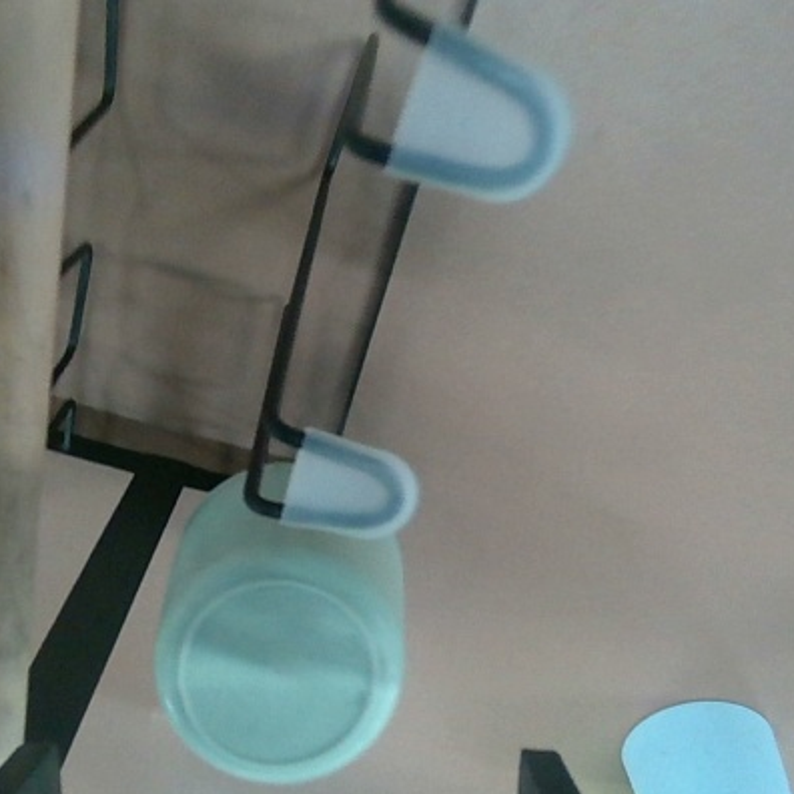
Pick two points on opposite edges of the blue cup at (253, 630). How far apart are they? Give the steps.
Real span ≈ 6.9 cm
Opposite edges: (165, 601), (399, 679)
Span in the image = √((399 − 165)² + (679 − 601)²) = 247 px
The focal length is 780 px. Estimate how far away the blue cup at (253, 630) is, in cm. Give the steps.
Depth = focal length × real span / span in the image = 780 × 6.9 / 247 = 21.8 cm
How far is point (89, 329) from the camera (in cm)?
29.7
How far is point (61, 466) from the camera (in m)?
0.329
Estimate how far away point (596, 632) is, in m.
0.365
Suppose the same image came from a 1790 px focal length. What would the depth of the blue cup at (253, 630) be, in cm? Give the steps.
Depth = focal length × real span / span in the image = 1790 × 6.9 / 247 = 50.0 cm
